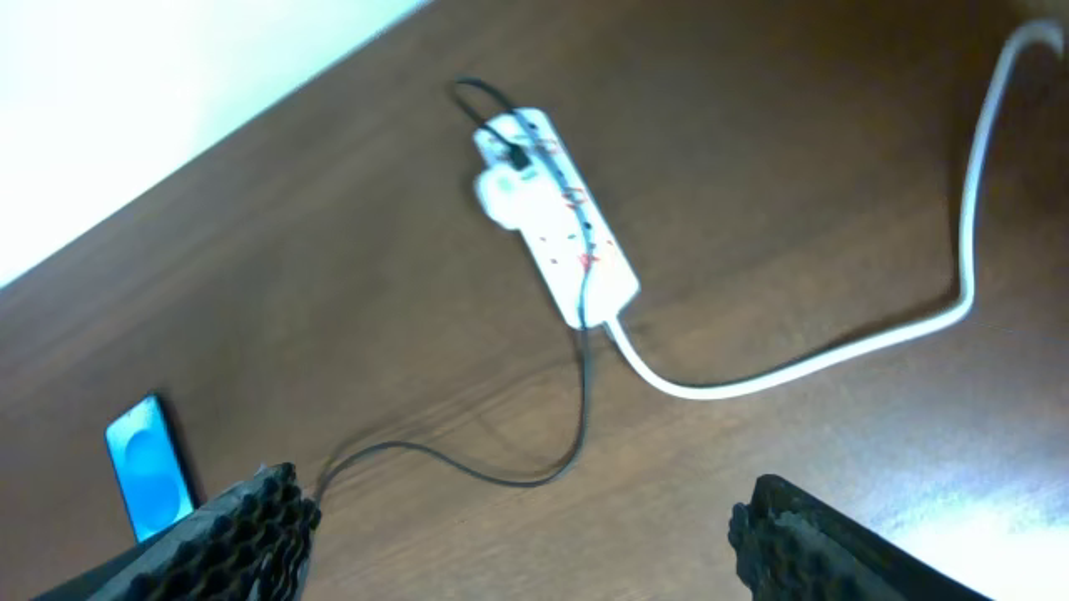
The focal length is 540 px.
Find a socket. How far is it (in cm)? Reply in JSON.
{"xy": [525, 201], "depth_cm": 44.5}
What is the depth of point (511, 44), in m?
0.548
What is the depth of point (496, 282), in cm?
49.7
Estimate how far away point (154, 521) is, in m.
0.527
